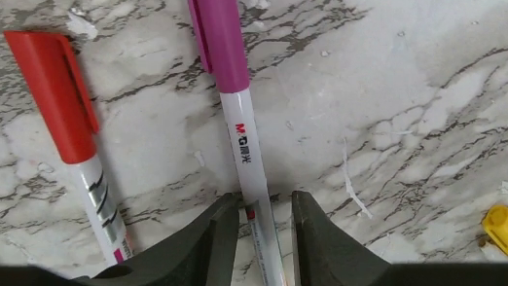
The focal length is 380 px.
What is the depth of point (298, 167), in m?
0.152
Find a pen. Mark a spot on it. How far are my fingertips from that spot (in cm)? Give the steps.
Where the fingertips would meet: at (263, 199), depth ~ 14.9 cm
Pen: at (43, 54), depth ~ 10.6 cm
Ahead = object depth - fingertip depth = 10.6 - 14.9 = -4.3 cm
Right of the fingertips ~ -6.0 cm
Down from the fingertips ~ -4.6 cm
Total distance = sqrt(ahead**2 + right**2 + down**2) = sqrt((-4.3)**2 + (-6.0)**2 + (-4.6)**2) = 8.7 cm
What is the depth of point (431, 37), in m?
0.142
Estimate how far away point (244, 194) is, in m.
0.142
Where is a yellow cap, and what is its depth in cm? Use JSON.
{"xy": [502, 225], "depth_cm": 17.7}
